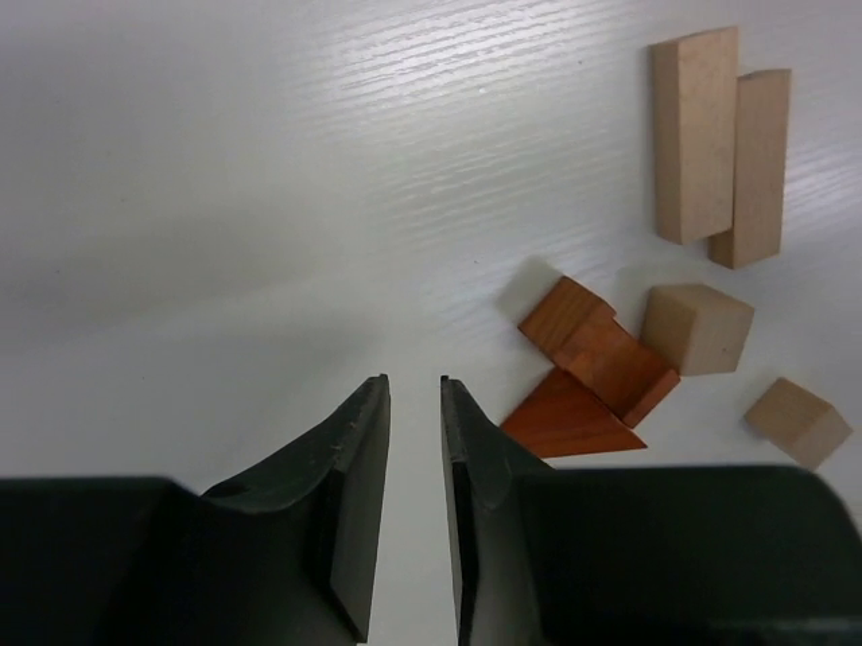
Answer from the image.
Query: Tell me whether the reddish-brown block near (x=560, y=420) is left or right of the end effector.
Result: The answer is right.
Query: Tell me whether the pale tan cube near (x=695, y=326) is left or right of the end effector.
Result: The answer is right.
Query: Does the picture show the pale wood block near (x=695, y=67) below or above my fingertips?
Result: The pale wood block near (x=695, y=67) appears above the fingertips in the picture.
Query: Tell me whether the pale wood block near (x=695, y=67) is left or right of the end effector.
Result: The answer is right.
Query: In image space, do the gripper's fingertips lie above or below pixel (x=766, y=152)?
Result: The gripper's fingertips appear below pixel (x=766, y=152) in the 2D image.
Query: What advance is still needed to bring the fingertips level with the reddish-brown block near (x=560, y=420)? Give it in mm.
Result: Approx. 28mm.
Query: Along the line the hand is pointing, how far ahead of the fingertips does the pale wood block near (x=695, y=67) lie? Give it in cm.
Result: 10.5cm from the fingertips.
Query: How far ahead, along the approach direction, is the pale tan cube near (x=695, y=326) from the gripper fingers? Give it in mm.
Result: 52mm.
